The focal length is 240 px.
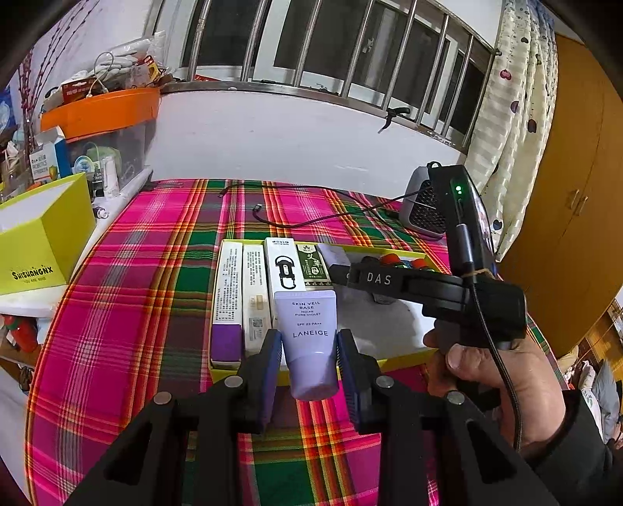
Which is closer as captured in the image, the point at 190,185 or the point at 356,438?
the point at 356,438

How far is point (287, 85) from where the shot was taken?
1.665ft

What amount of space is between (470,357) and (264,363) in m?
0.122

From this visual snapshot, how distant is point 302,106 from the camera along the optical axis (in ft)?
1.748

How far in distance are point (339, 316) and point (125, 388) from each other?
0.221m

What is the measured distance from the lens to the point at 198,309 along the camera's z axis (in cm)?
22.0

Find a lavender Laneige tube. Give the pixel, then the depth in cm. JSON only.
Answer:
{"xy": [310, 335], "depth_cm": 11.4}

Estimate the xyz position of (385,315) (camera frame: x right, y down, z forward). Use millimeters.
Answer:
(87, 47, 263)

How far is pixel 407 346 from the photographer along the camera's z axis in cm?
23.6

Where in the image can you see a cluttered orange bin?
(101, 109)

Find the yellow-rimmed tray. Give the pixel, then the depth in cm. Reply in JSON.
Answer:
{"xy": [405, 360], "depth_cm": 19.8}

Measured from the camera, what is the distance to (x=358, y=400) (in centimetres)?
7.2

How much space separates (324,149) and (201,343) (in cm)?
63.0

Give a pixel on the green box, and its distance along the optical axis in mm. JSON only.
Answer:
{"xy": [312, 265], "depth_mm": 249}

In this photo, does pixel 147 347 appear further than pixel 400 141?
No

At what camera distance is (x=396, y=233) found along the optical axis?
17.16 inches

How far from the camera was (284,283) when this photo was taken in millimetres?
205

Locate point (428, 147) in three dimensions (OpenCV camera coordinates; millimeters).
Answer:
(421, -452, 696)

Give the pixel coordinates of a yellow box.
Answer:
(35,234)

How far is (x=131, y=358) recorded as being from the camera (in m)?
0.161

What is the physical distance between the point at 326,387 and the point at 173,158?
26.70 inches
